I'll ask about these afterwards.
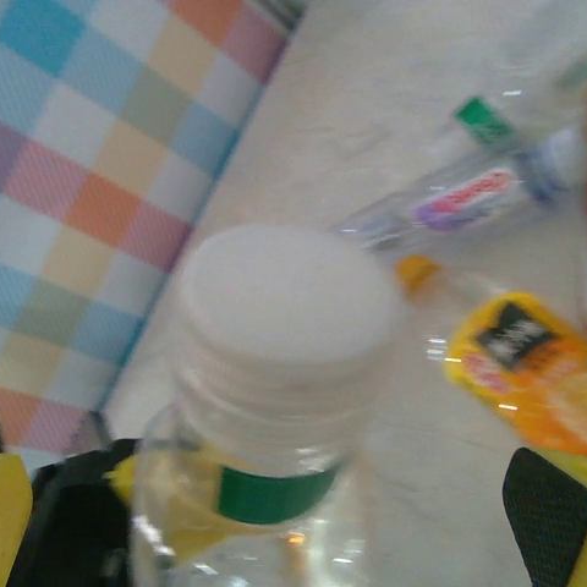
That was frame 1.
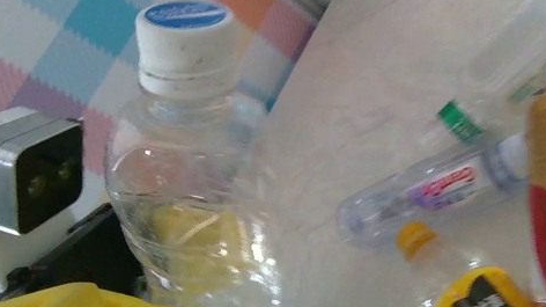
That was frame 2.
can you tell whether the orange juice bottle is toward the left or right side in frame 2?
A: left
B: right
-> B
